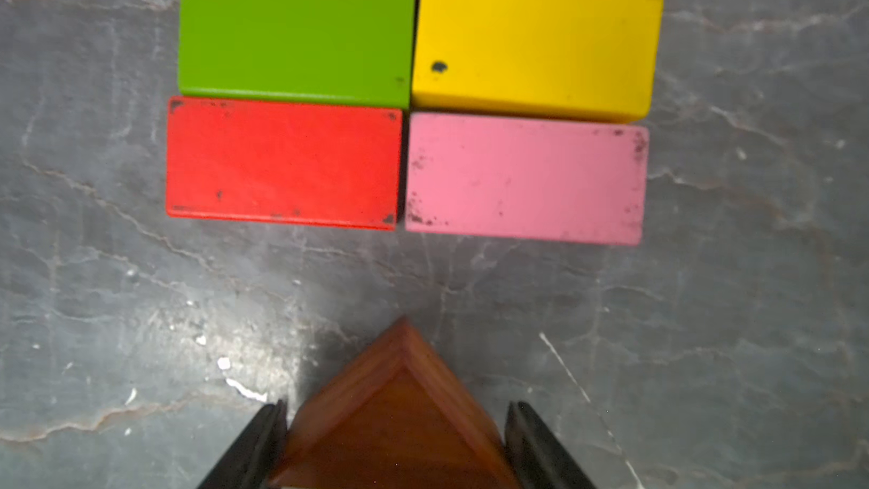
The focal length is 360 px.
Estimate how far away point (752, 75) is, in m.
0.103
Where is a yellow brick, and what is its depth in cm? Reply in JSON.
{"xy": [529, 45], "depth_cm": 9.0}
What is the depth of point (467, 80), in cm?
9.1
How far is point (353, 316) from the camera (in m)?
0.107
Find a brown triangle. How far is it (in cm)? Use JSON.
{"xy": [393, 433], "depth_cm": 7.7}
